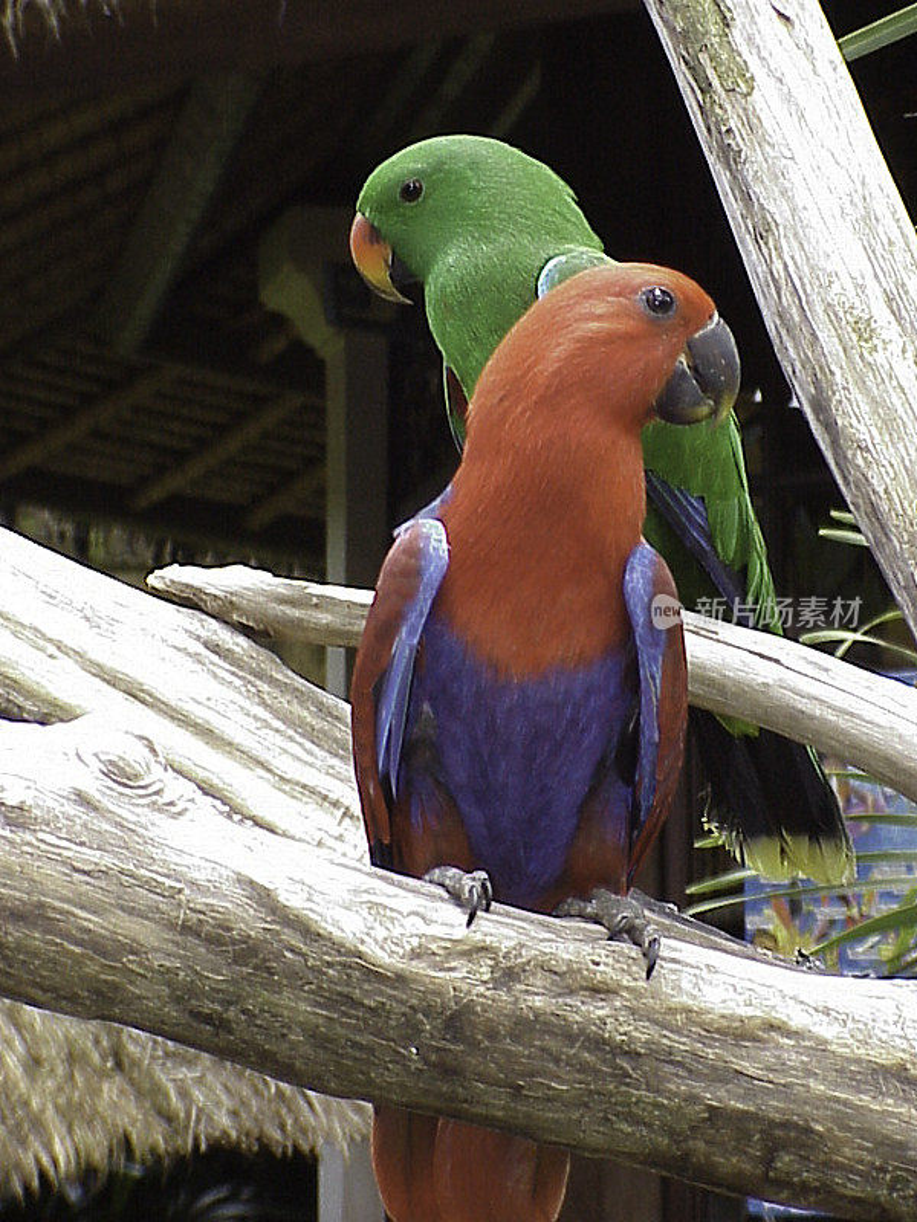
Operator: is the green parrot at 693,471 nearer to camera compared to point 676,1033
Robot: no
Operator: I want to know how far point 87,617 is from the green parrot at 693,471. Give it in metres.
Robot: 0.256 m
Operator: the depth at point 407,1008 (metres)?
Robot: 0.682 m
Operator: If I'm looking through this camera, how far away is point 87,617 (metres)?
Robot: 0.962 m
Operator: Is point 804,187 at less than 0.5 m from the camera?
Robot: no
Operator: In the actual world, point 804,187 is how far from point 676,1033 (metres)?
Robot: 0.302 m
